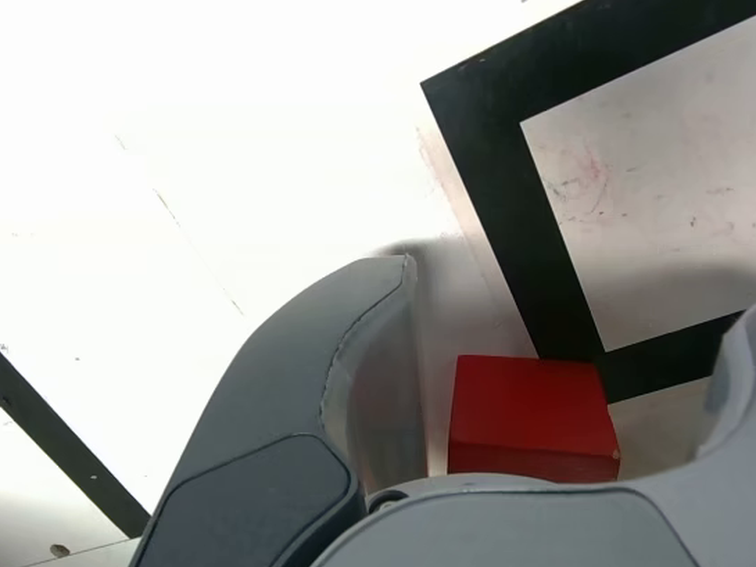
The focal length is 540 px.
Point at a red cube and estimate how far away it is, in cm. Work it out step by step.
Pixel: (533, 419)
Edge pixels: (450, 411), (612, 425)
Apparent size = sqrt((612 - 450)^2 + (425 - 411)^2) = 163 px
Actual size ≈ 4.0 cm
Depth = focal length * actual size / apparent size = 540 * 4.0 / 163 = 13.3 cm
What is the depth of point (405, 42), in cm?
12.5
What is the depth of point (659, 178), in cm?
13.2
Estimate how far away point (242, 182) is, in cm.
14.6
